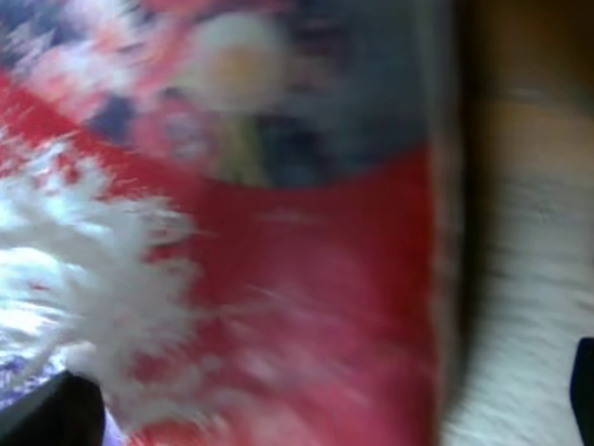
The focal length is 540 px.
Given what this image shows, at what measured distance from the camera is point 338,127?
7.3 centimetres

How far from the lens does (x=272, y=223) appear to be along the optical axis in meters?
0.079

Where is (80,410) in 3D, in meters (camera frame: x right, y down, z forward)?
(-0.036, 0.031, 0.091)

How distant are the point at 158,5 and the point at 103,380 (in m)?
0.063

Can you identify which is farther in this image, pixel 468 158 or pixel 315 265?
pixel 468 158

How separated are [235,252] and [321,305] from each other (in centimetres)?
1.5

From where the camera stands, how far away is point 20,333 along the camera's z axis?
0.100m

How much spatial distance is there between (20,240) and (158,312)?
0.090ft

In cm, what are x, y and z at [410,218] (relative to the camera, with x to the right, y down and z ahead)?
(1.6, -0.1, 7.8)

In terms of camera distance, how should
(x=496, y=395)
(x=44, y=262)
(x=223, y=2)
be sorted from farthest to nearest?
1. (x=496, y=395)
2. (x=44, y=262)
3. (x=223, y=2)

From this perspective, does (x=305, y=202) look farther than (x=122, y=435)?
No

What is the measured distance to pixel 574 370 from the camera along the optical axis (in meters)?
0.093

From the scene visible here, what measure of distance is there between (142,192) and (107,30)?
0.077ft

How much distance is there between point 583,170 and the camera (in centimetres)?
10.1

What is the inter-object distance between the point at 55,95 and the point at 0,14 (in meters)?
0.016

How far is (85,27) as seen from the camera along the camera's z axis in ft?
0.252

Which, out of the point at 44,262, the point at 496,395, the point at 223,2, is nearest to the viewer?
the point at 223,2

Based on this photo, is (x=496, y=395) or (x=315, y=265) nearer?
(x=315, y=265)

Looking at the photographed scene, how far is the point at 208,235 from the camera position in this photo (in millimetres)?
81

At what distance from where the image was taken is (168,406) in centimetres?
9.4

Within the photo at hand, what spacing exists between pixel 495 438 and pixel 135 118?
0.110m

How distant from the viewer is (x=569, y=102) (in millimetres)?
98

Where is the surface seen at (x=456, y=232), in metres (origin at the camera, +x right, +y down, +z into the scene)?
(0.035, 0.002, 0.117)
